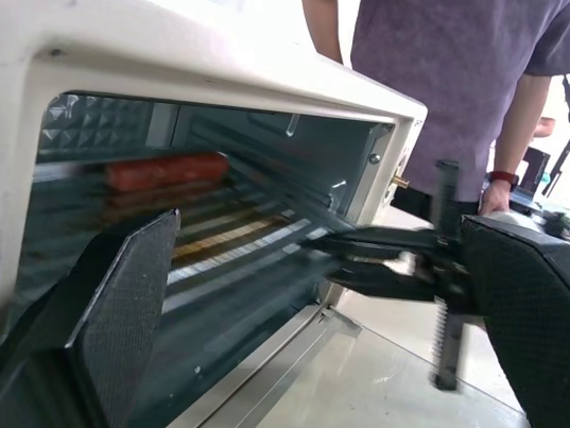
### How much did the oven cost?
I can't tell the oven's price from the photo.

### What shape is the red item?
Long and roughly cylindrical

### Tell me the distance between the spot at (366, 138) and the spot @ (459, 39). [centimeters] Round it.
62

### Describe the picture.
A gripper is in front of an open white oven with a red item on its wire rack, and someone in a purple shirt stands beside it.

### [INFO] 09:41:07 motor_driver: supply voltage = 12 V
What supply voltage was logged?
12 V

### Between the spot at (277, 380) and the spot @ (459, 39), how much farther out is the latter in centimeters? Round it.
51

